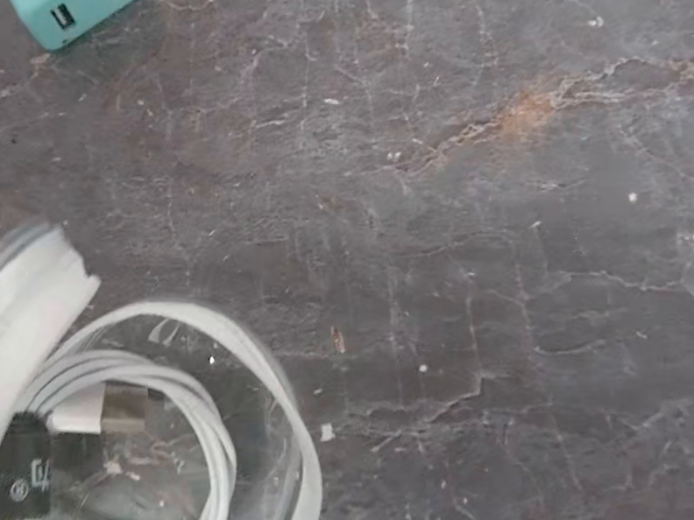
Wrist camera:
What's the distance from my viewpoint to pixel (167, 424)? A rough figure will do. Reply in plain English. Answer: From where the picture was taken, pixel (167, 424) is about 0.17 m away.
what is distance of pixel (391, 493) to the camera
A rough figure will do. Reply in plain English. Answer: Pixel (391, 493) sits 0.17 m from the camera.
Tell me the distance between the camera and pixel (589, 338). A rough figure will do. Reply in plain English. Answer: The depth of pixel (589, 338) is 0.18 m.
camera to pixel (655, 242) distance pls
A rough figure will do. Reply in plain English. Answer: The distance between the lens and pixel (655, 242) is 0.19 m.
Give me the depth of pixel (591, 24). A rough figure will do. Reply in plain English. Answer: By my estimate, pixel (591, 24) is 0.20 m from the camera.
